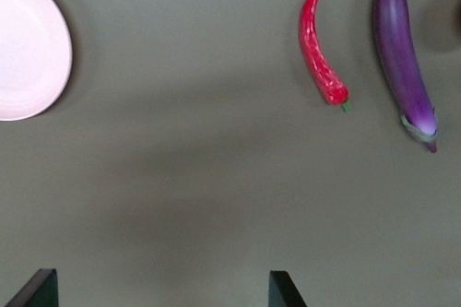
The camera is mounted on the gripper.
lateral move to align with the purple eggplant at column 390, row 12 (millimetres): right 254
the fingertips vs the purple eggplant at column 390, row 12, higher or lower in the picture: lower
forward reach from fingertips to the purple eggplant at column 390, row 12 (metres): 0.281
